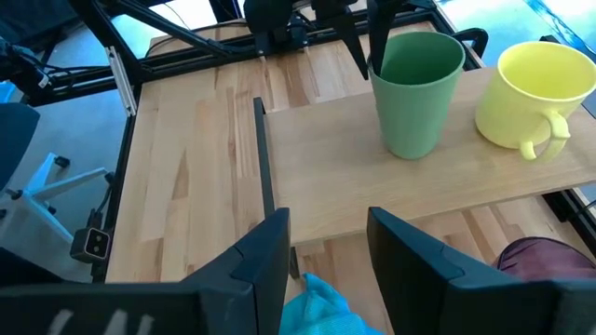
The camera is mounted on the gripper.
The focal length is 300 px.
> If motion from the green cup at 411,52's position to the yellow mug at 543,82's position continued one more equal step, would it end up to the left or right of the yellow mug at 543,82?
Right
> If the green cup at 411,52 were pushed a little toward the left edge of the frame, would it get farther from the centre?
No
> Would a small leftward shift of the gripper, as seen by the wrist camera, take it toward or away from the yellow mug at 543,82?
Away from
